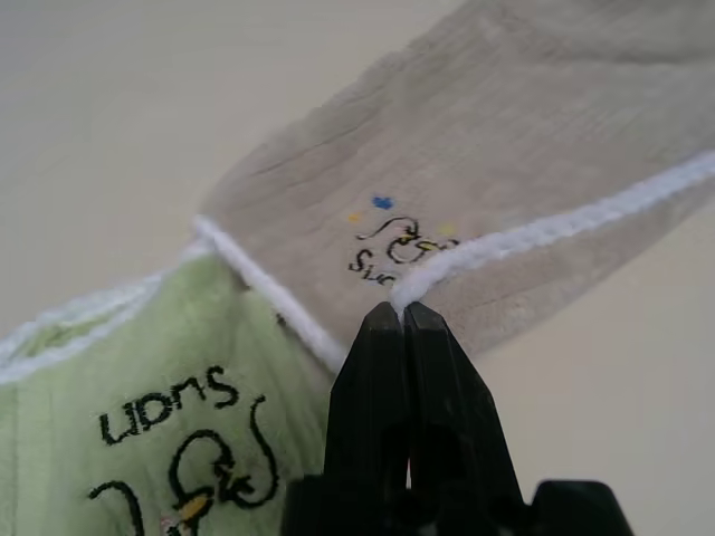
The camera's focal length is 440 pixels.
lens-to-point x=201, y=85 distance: 32.9 centimeters.
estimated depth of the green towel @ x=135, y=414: 13.4 centimeters.
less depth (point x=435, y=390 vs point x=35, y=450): Point x=435, y=390.
